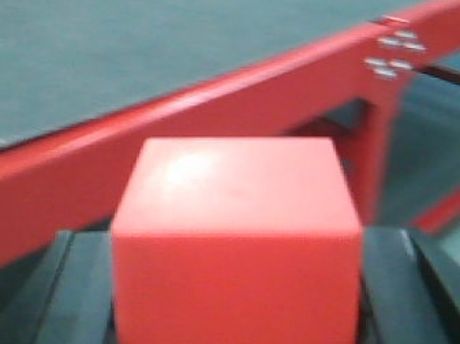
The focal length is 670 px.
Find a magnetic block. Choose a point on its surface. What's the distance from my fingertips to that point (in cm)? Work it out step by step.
Where the fingertips would meet: at (231, 258), depth ~ 12.0 cm
Magnetic block: at (236, 285), depth ~ 9.4 cm
Forward = object depth - fingertip depth = 9.4 - 12.0 = -2.6 cm
Right of the fingertips ~ 0.1 cm
Down from the fingertips ~ -0.3 cm
Straight-line distance = sqrt(forward**2 + right**2 + down**2) = sqrt((-2.6)**2 + 0.1**2 + (-0.3)**2) = 2.6 cm
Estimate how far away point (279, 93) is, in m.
0.849
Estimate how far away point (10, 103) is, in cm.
73.7
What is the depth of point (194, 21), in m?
0.979
